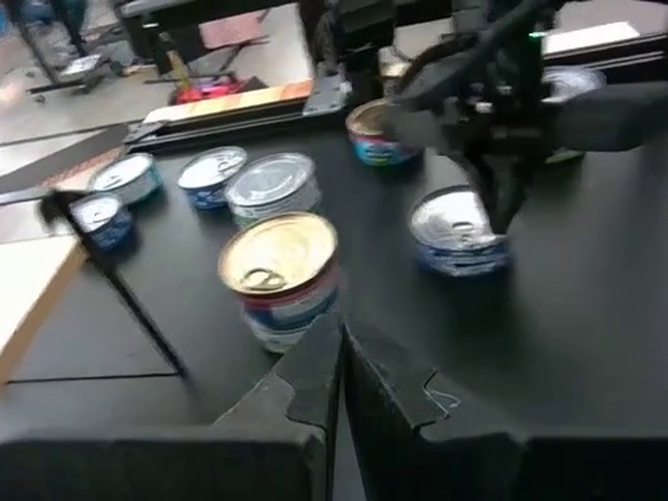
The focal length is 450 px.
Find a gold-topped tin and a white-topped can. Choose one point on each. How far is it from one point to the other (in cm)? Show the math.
Gold-topped tin: pixel (277, 252), depth: about 33.1 cm
White-topped can: pixel (130, 180), depth: about 57.0 cm
Offset in the image plane: about 21.9 cm
Depth offset = 57.0 - 33.1 = 23.9 cm
Straight-line distance = sqrt(offset in the image plane^2 + depth offset^2) = sqrt(21.9^2 + 23.9^2) = 32.4 cm
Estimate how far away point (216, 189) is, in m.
0.518
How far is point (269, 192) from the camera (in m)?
0.410
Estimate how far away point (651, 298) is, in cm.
30.9
